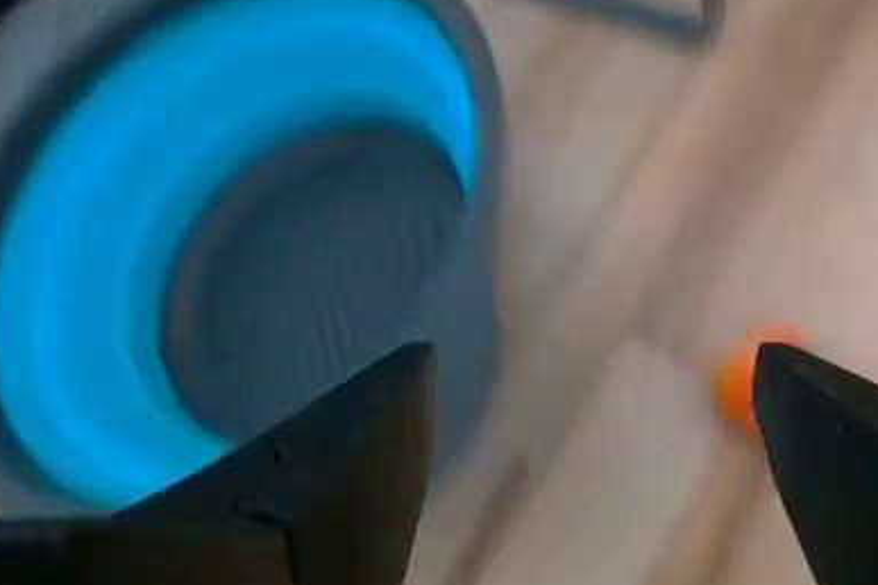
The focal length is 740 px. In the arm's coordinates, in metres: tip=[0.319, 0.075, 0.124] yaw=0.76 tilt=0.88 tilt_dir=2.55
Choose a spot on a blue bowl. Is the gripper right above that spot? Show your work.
Blue bowl: pixel (234, 270)
Going straight down, the gripper lands at: (681, 519)
Gap right in the image ≈ -0.170 m
Gap up in the image ≈ 0.103 m
Image right, in the arm's axes = (cos(yaw), sin(yaw)) = (cos(0.76), sin(0.76)) = (0.725, 0.689)
Image up, in the arm's axes = (-sin(yaw), cos(yaw)) = (-0.689, 0.725)
Move = gap right * image right + gap up * image up = -0.170 * (0.725, 0.689) + 0.103 * (-0.689, 0.725) = (-0.194, -0.042) m
New position = tip + move = (0.319, 0.075) + (-0.194, -0.042) = (0.125, 0.033) m
Distance to move = sqrt((-0.194)^2 + (-0.042)^2) = 0.198 m
Lined up (within 0.02 m)? 0.198 >= 0.02, so no
